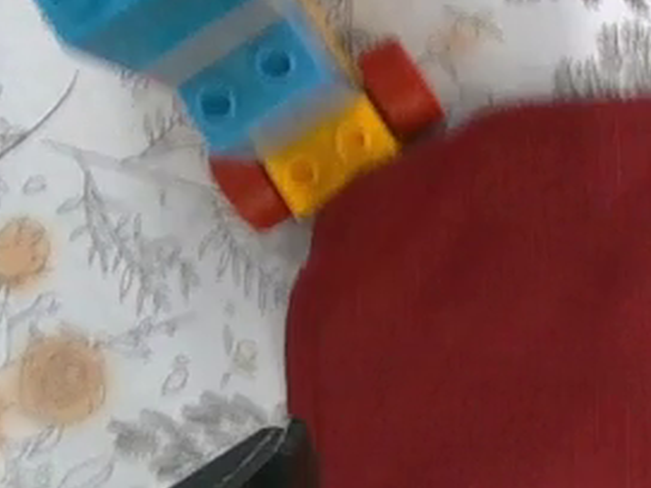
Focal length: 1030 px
What depth would a depth sensor at the camera report for the spot at pixel <171, 305>? (in centimeters) Tell me briefly. -> About 31.5 centimeters.
Judge whether the spot at pixel <77, 307> lies more than 10 centimeters away from the camera. (yes/no) -> yes
Does the spot at pixel <195, 441> lie beyond 10 centimeters of the camera? (yes/no) -> yes
how about the spot at pixel <84, 458>, is it farther than 49 centimeters from the camera
(yes/no) -> no
how far away is the spot at pixel <534, 106> from the camera in this shot
(in centimeters) Tell me briefly. -> About 28.5 centimeters.
How far does the spot at pixel <77, 307> sit from the spot at pixel <422, 214>? (in centimeters) Tell me briefly. -> Straight line: 10.7 centimeters.
Need depth of the spot at pixel <381, 261> from the camera. (in centimeters) Tell me briefly. -> Around 29.6 centimeters.
